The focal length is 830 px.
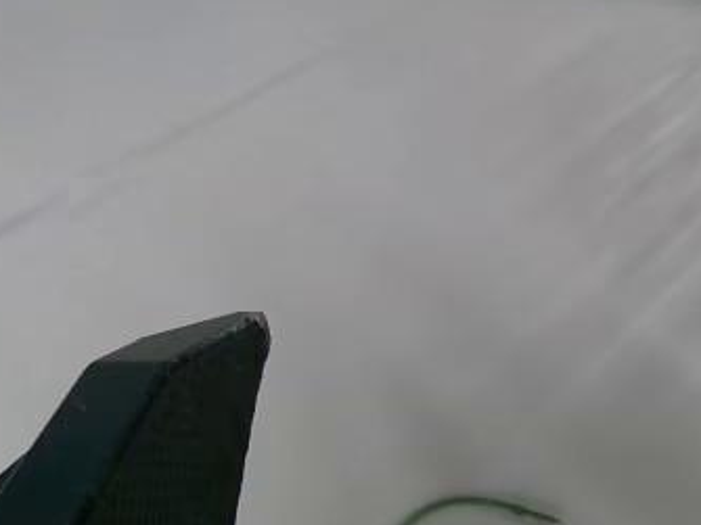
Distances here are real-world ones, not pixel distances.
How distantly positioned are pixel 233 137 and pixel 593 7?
0.149m

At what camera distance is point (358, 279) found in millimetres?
243

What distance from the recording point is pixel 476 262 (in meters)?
0.244

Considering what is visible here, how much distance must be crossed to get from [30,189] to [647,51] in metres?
0.218

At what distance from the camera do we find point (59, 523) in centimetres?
6.2

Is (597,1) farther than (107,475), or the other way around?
(597,1)

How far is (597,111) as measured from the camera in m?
0.281

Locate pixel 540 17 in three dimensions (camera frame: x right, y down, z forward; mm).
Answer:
(74, -95, 314)

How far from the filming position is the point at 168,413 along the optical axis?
7.6cm

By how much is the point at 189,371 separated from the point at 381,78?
230 millimetres

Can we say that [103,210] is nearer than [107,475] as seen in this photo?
No

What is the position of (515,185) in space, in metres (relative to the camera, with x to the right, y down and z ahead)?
(0.054, -0.025, 0.263)

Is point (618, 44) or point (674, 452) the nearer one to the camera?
point (674, 452)

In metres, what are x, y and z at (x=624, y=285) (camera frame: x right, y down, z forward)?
(0.081, 0.007, 0.236)

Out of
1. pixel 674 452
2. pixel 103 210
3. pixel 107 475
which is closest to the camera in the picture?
pixel 107 475

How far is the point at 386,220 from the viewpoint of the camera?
0.256m

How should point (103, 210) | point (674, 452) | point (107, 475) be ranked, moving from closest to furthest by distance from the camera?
1. point (107, 475)
2. point (674, 452)
3. point (103, 210)

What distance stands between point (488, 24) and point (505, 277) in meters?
0.120

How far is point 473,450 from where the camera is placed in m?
0.208

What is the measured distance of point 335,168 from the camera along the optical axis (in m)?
0.272

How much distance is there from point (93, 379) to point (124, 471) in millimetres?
14

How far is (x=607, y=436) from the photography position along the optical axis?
0.207 m
